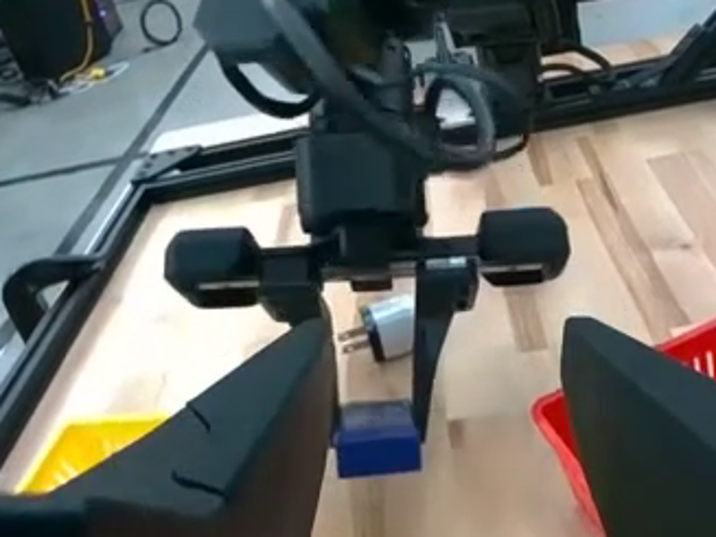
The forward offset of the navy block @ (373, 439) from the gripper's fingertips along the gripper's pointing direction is 137 millimetres.
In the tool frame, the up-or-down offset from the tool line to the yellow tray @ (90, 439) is 172 millimetres down.
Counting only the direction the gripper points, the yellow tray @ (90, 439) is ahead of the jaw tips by 201 millimetres.
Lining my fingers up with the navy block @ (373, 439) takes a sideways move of 16 millimetres to the left.
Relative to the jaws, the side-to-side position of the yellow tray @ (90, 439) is 161 millimetres to the left.
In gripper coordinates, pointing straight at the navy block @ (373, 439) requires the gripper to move down.
